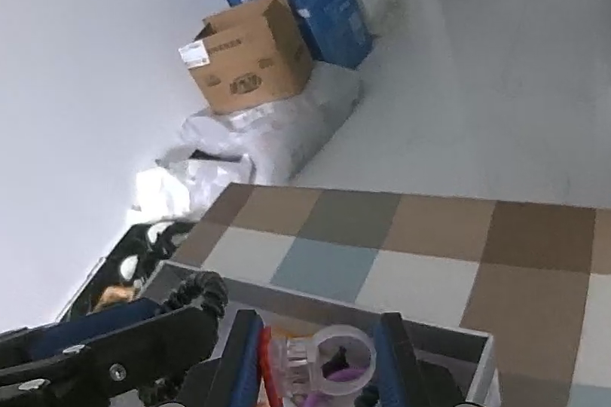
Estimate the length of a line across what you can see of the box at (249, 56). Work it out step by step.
True span ≈ 29.0 cm
Edges: (194, 80), (300, 35)
Span in pixels = √((300 - 194)² + (80 - 35)²) = 115 px
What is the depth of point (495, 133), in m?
0.952
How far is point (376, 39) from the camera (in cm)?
148.7
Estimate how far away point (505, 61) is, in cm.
113.5
